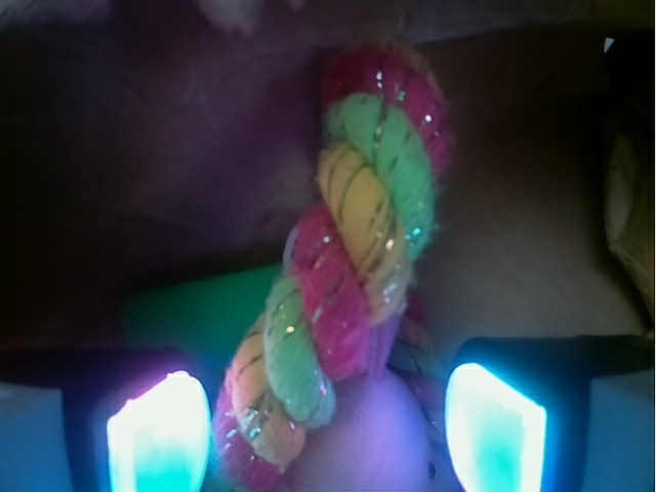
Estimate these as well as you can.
Query: Checking: how far is pixel 249,124 from my camera right now? No need to be exact. Tell me briefly.
Result: Somewhere near 90 mm.
Query: How far is pixel 187,73 located from pixel 568,93? No need to be exact. Answer in a sentence.
Result: I get 108 mm.
Query: Work out how far pixel 606,212 is from the camera's viewpoint. No need to be exact. Answer in a sentence.
Result: The camera is 90 mm from pixel 606,212.
Query: Determine whether pixel 148,261 is located at a distance greater than 70 mm from the camera.
Result: Yes.
